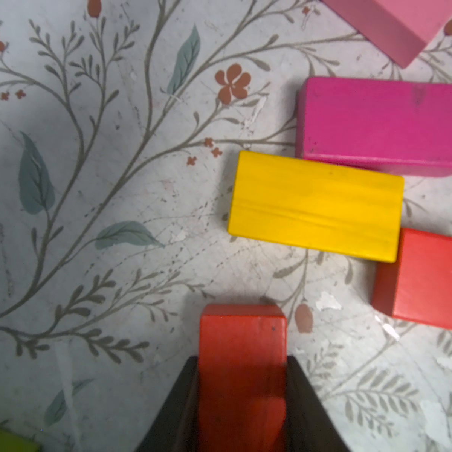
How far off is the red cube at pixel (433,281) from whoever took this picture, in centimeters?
8.5 centimeters

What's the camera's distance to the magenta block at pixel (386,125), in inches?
3.5 inches

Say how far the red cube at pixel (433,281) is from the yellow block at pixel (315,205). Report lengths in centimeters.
4.6 centimeters

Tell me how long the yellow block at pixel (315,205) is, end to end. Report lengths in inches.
2.3 inches

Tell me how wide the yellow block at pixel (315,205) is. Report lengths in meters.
0.028 meters

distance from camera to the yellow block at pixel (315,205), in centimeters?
8.7 centimeters

